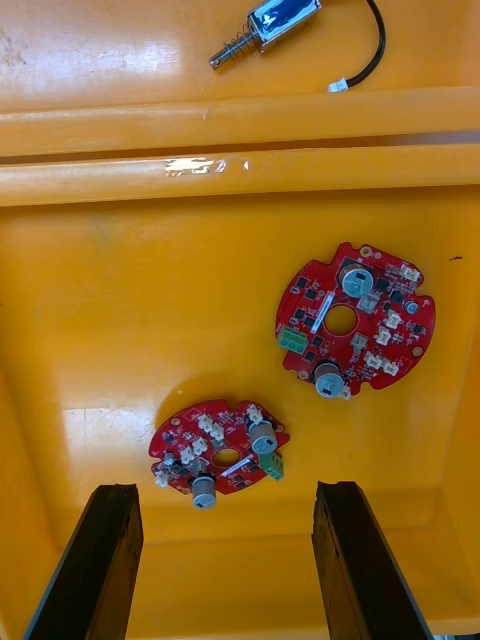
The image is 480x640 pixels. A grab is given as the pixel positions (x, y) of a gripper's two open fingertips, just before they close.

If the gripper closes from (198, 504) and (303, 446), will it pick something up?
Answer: Yes

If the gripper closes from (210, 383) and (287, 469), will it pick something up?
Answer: Yes

